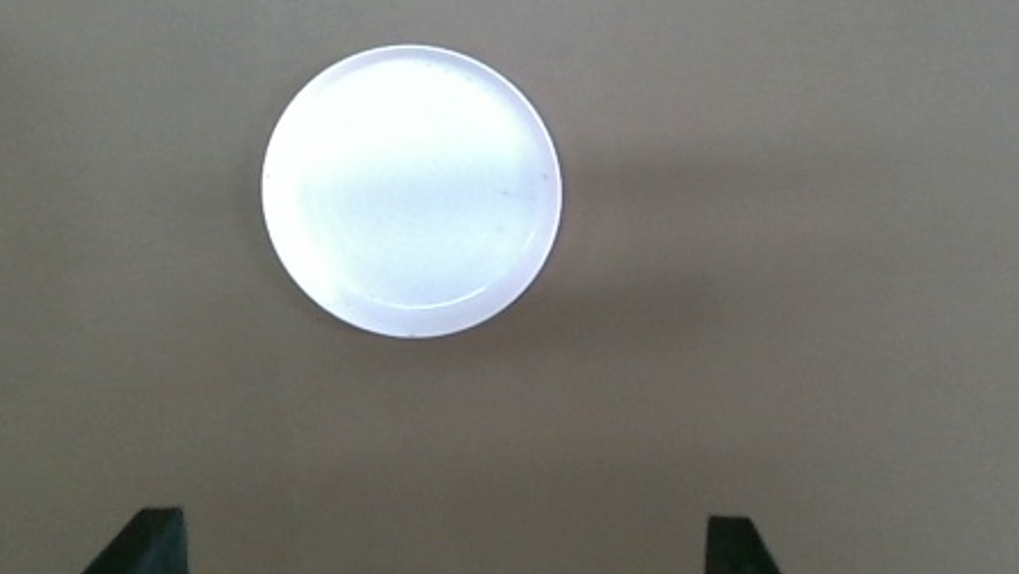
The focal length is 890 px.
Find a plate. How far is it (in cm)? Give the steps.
Pixel: (412, 181)
Endpoints: (261, 192), (560, 192)
Apparent size = 560 - 261 = 299 px
Actual size ≈ 18.6 cm
Distance from the camera = focal length × actual size / apparent size = 890 × 18.6 / 299 = 55.4 cm
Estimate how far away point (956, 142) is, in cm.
56.8
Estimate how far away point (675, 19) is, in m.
0.547
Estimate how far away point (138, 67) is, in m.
0.546
